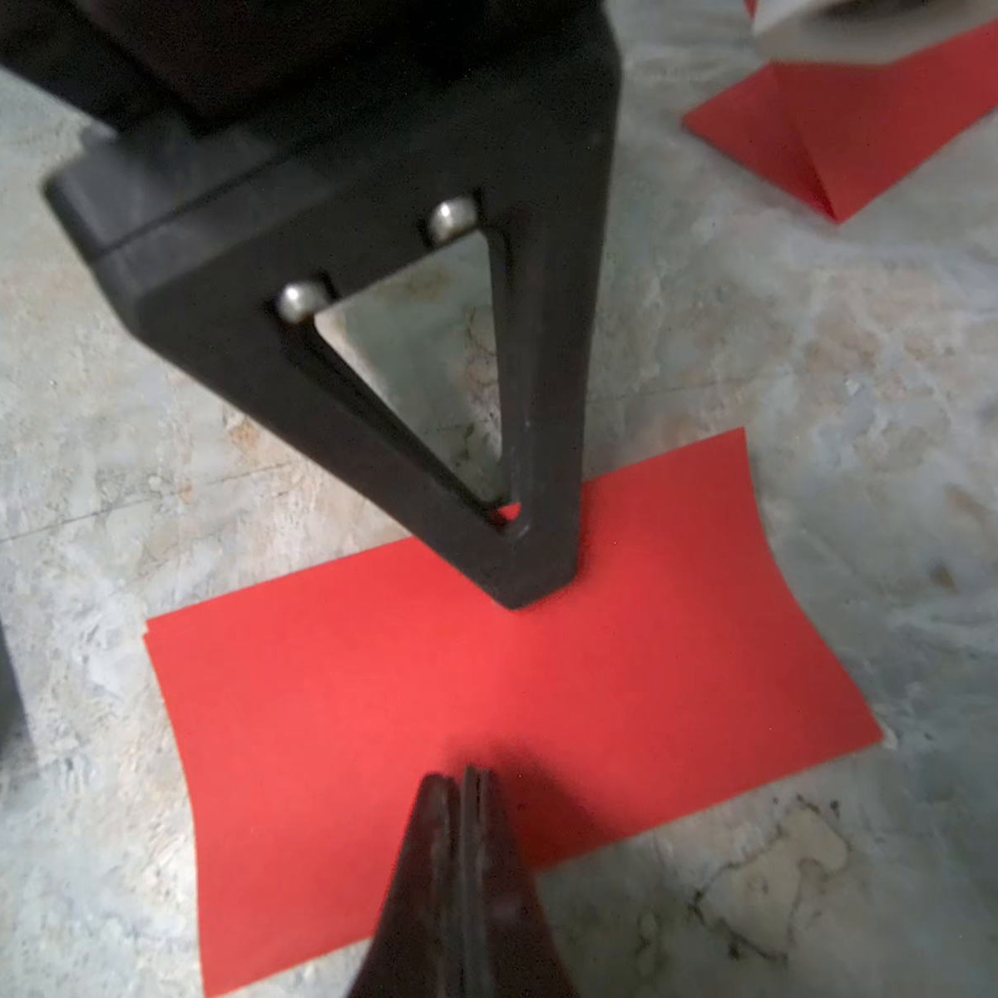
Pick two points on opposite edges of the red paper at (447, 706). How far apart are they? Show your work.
Actual span: about 11.6 cm
Edges: (192, 805), (781, 578)
Span in pixels = sqrt((781 - 192)^2 + (805 - 578)^2) = 631 px
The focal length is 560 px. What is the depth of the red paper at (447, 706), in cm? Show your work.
Depth = focal length * actual span / span in pixels = 560 * 11.6 / 631 = 10.3 cm
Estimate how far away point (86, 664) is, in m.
0.118
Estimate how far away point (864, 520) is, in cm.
11.2
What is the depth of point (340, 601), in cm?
10.9
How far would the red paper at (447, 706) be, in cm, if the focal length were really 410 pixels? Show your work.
Depth = focal length * actual span / span in pixels = 410 * 11.6 / 631 = 7.5 cm
